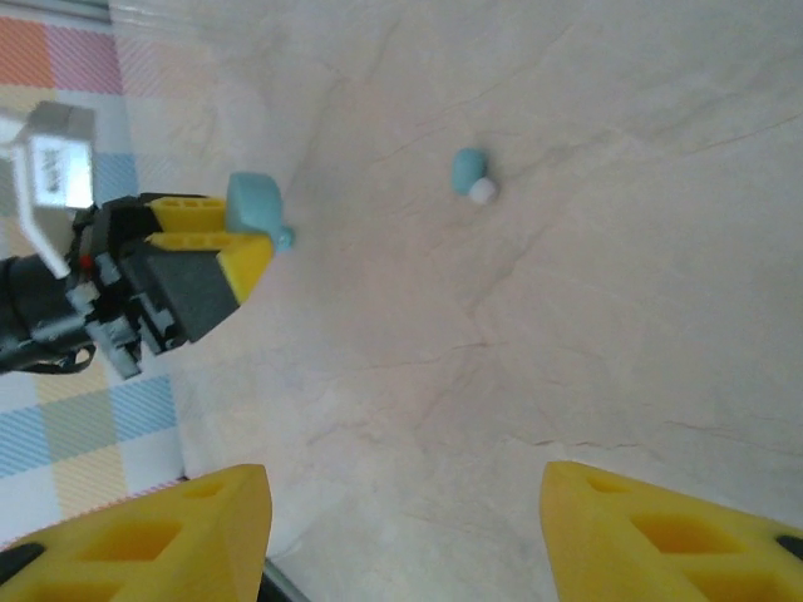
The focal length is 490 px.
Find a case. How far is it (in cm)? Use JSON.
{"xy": [255, 201], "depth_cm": 27.4}
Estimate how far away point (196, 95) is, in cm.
48.3
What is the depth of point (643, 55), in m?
0.17
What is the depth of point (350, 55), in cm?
29.1
